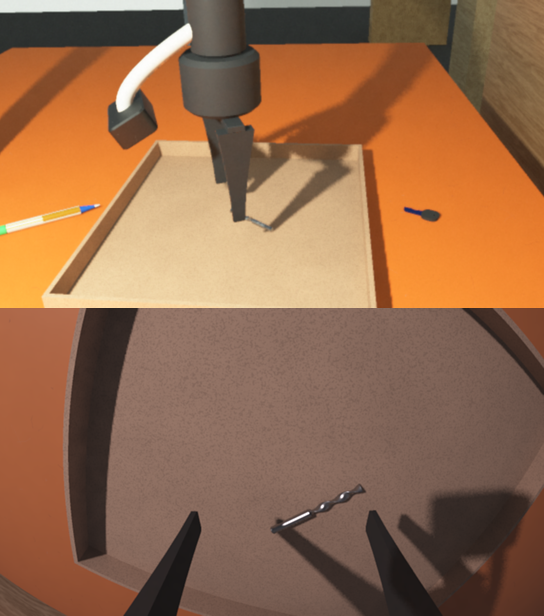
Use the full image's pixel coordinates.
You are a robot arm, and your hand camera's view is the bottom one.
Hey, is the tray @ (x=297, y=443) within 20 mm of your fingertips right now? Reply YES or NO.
NO
